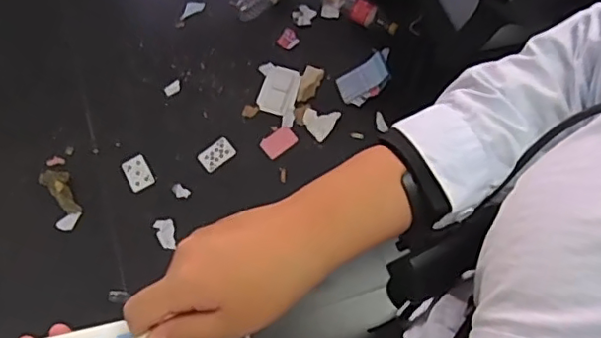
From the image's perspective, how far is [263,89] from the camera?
1.477 meters

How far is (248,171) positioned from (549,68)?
1.099 metres

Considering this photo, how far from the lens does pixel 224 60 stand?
1.507 meters

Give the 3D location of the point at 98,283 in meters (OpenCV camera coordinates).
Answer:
(-0.453, 0.256, 1.324)

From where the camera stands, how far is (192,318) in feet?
1.098

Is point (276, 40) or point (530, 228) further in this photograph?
point (276, 40)

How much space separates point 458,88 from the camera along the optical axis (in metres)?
0.368

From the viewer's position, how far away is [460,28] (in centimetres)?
101.9

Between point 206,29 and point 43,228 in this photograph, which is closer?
point 43,228

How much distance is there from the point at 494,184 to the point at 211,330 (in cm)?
18.5

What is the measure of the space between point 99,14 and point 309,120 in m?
0.629

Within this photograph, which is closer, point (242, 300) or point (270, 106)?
point (242, 300)

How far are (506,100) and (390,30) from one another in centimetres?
118.0

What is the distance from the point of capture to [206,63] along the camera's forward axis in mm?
1509

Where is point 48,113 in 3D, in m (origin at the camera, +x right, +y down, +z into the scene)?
(-0.625, -0.139, 1.468)

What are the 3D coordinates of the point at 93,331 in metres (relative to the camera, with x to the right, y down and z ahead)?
(-0.130, 0.102, 0.371)

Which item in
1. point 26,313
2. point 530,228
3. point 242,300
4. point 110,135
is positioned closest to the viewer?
point 530,228

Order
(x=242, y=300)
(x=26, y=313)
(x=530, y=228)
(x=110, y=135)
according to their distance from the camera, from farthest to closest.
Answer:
(x=110, y=135), (x=26, y=313), (x=242, y=300), (x=530, y=228)

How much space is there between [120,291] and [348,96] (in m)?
0.697

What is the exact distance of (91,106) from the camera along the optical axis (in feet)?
4.847

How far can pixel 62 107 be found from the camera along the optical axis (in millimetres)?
1474

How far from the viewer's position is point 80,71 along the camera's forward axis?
150.5 cm

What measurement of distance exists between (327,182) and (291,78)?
3.774ft
